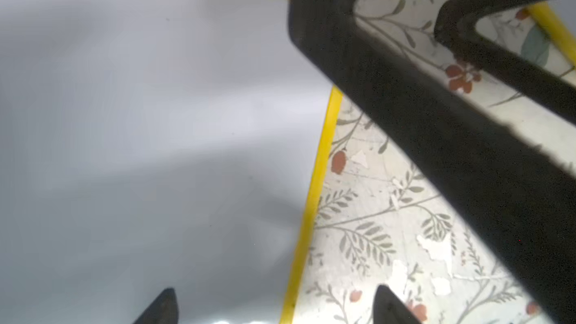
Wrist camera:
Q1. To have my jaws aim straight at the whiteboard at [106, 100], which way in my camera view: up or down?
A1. Up.

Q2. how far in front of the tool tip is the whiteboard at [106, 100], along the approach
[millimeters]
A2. Approx. 54mm.

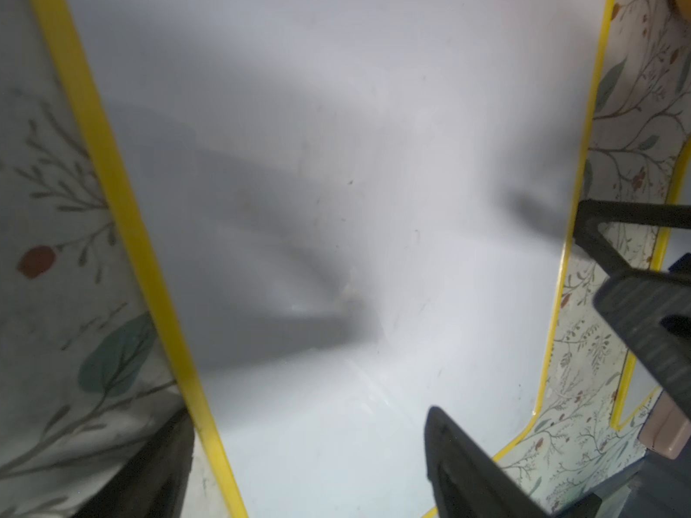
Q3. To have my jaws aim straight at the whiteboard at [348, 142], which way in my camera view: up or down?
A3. Up.

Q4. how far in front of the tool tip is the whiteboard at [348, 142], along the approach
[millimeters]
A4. Approx. 38mm.

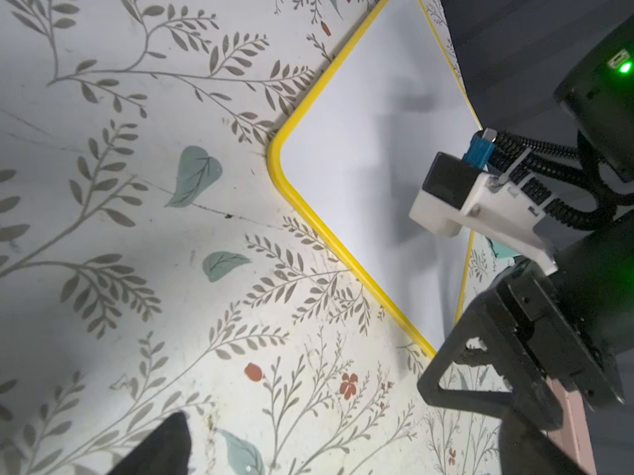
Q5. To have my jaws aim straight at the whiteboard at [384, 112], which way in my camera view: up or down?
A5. Up.

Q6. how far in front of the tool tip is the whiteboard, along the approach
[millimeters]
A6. Approx. 223mm.

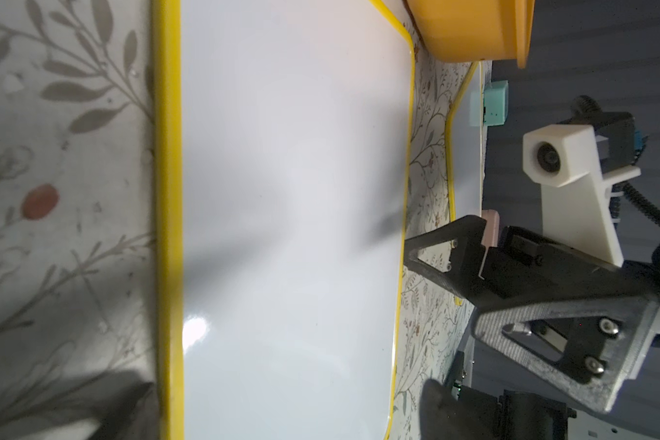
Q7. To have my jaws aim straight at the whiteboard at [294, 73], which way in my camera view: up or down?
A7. Up.

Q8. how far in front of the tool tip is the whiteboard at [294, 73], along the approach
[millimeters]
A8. Approx. 86mm.

